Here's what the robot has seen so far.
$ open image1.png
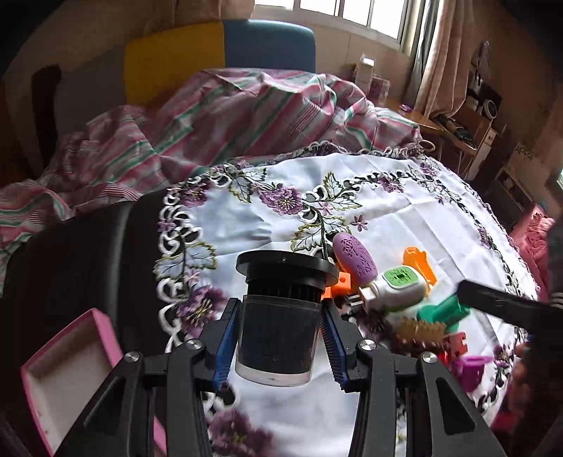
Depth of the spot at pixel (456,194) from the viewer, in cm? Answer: about 41.6cm
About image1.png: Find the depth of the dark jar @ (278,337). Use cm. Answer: about 9.3cm
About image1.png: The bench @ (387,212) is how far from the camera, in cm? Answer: about 33.0cm
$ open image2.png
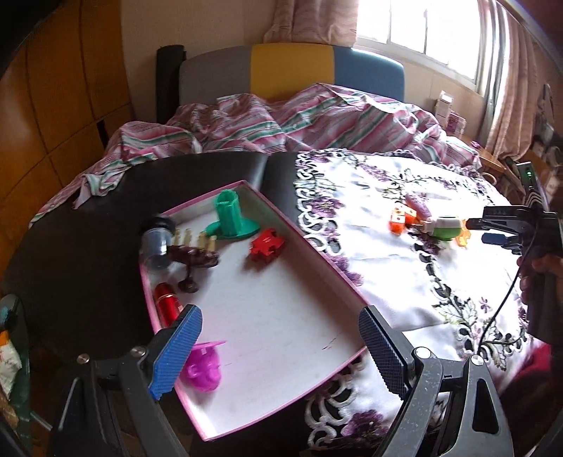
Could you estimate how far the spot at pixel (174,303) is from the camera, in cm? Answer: about 20.4cm
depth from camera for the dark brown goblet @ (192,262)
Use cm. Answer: about 22.0cm
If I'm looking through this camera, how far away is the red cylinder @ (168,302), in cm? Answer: about 20.1cm
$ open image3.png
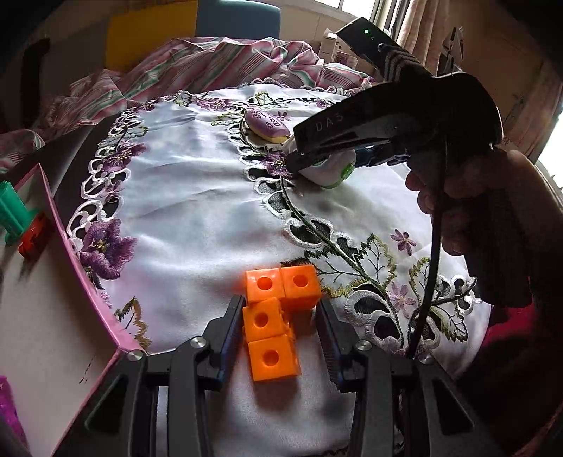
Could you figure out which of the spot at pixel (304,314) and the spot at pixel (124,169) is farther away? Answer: the spot at pixel (124,169)
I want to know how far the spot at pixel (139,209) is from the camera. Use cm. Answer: about 14.9cm
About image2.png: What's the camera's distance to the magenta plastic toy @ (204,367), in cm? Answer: about 14.9cm
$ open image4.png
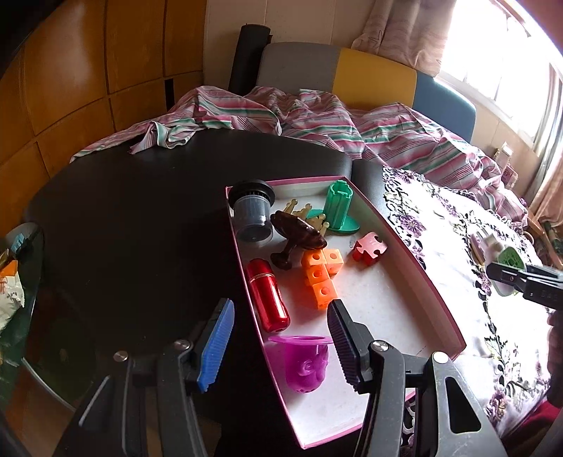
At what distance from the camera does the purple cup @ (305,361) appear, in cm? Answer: about 13.3cm
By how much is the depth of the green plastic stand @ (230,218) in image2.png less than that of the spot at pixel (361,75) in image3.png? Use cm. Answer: 21.0cm
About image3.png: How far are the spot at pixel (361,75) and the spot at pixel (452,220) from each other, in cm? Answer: about 65.4cm
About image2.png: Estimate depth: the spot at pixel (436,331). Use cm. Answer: about 19.1cm
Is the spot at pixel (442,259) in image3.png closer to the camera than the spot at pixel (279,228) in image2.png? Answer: yes
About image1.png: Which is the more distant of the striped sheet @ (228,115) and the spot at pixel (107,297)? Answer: the striped sheet @ (228,115)
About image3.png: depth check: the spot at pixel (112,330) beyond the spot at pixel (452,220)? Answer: no
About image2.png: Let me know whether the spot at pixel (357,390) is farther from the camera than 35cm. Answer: no
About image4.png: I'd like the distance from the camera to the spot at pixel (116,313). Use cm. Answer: about 17.5cm
